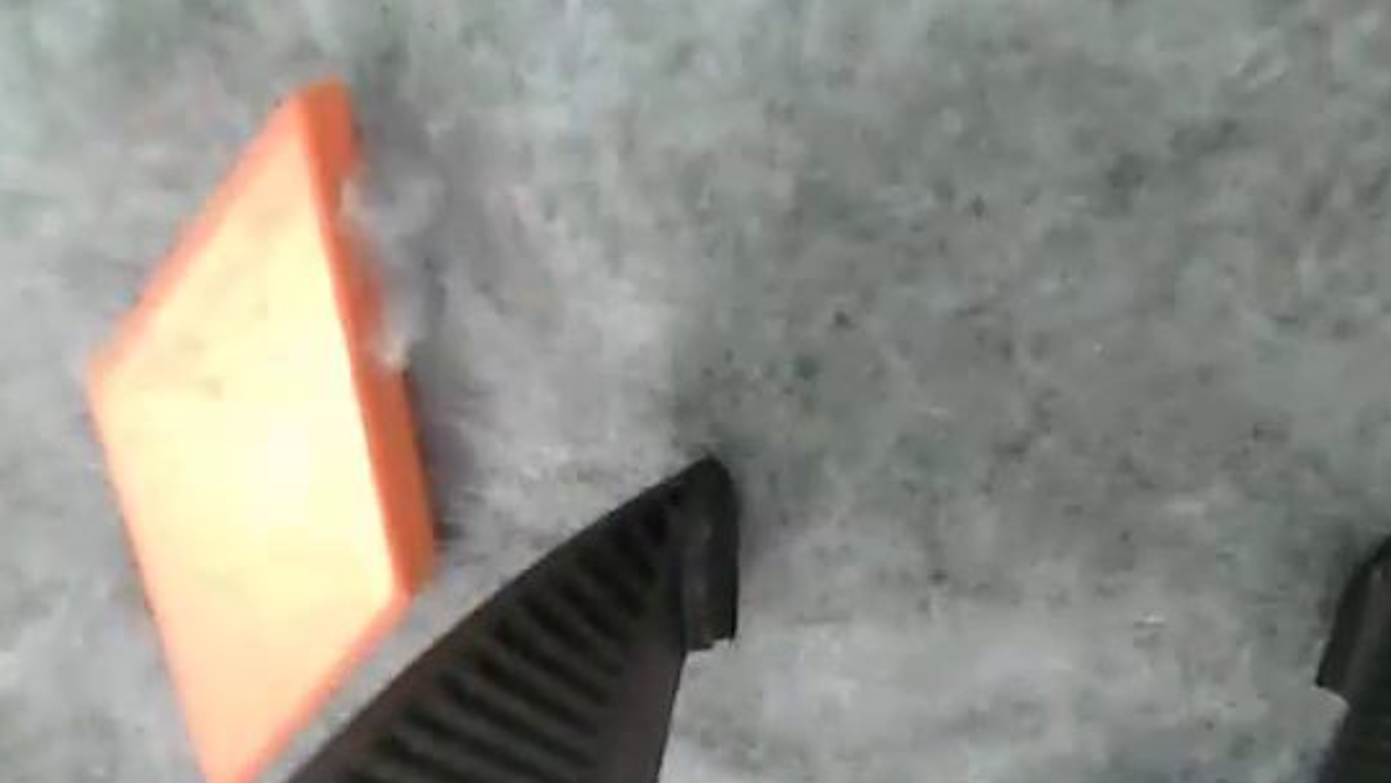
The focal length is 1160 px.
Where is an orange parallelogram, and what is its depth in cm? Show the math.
Location: (251, 436)
Opposite edges: (115, 492), (409, 399)
Apparent size = √((409 − 115)² + (492 − 399)²) = 308 px
Physical size ≈ 2.9 cm
Depth = focal length × physical size ÷ apparent size = 1160 × 2.9 ÷ 308 = 10.9 cm
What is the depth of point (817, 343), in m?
0.11
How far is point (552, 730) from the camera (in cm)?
8.8
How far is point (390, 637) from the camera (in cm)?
12.1
